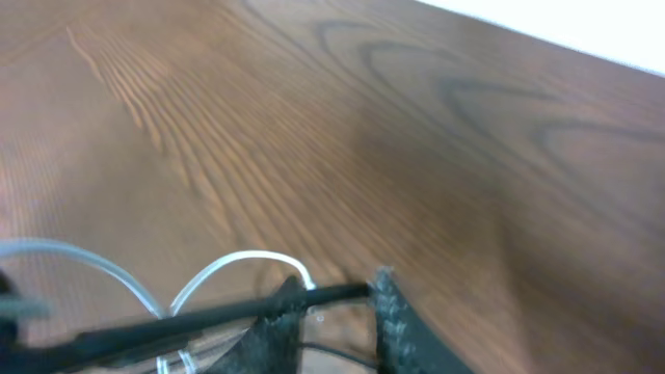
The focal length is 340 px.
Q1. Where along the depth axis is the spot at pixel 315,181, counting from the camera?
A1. 31 cm.

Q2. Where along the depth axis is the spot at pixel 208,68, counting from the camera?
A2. 45 cm.

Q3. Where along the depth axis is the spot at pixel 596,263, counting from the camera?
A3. 22 cm.

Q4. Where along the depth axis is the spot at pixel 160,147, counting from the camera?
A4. 39 cm.

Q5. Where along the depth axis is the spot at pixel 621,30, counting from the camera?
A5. 28 cm.

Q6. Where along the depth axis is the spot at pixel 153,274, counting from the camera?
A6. 30 cm.

